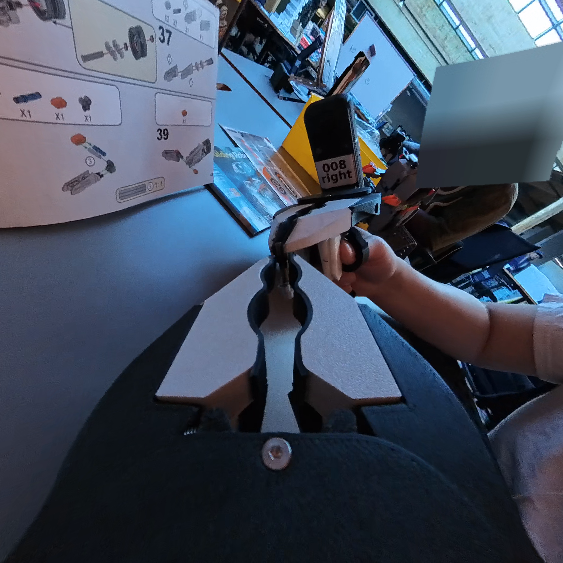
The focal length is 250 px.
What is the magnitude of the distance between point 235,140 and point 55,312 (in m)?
0.328

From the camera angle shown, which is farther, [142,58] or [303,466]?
[142,58]

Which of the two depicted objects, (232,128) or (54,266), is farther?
(232,128)

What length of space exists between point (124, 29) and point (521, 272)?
6202 mm

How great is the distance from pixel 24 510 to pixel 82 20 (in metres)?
0.189

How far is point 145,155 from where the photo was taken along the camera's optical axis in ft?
0.552

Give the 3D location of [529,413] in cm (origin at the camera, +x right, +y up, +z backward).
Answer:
(32.5, -17.3, -32.5)

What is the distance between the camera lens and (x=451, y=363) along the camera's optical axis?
366 millimetres

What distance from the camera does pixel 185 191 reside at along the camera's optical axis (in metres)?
0.229

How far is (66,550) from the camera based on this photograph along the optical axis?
0.040 m

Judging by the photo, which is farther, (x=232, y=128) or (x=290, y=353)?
(x=232, y=128)

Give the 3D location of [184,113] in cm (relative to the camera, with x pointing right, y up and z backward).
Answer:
(-7.3, 12.8, -18.9)

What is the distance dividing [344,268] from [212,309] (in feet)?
0.453

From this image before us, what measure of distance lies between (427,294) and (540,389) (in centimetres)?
140.3

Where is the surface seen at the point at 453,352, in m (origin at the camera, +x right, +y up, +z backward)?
(0.245, -0.102, -0.355)

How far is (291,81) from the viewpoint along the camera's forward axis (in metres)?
1.138

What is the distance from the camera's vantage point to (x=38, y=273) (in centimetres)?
12.2

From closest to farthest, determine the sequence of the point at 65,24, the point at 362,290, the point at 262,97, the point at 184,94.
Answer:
the point at 65,24 < the point at 184,94 < the point at 362,290 < the point at 262,97

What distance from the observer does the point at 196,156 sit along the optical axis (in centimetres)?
22.0

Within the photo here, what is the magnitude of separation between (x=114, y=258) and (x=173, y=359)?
0.109m

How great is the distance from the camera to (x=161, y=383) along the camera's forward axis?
6.9 cm

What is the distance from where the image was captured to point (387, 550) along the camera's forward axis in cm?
3.9

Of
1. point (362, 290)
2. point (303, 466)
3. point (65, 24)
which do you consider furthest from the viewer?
point (362, 290)
